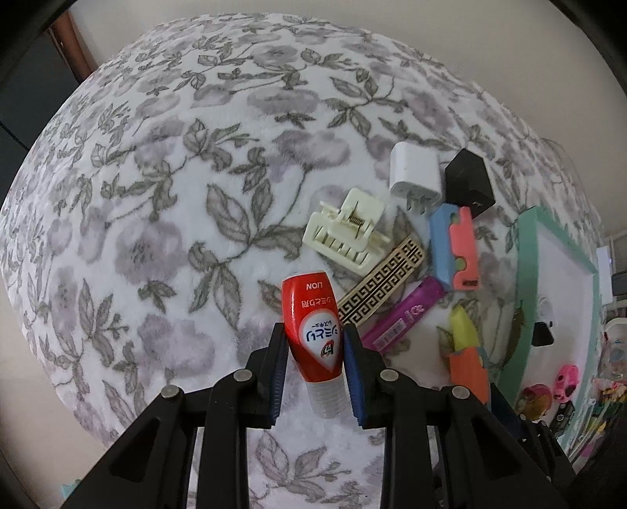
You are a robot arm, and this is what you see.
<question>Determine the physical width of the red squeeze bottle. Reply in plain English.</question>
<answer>The real width of the red squeeze bottle is roughly 2.3 centimetres.</answer>
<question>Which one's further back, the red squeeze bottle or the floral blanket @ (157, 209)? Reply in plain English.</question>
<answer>Of the red squeeze bottle and the floral blanket, the one with the larger depth is the floral blanket.</answer>
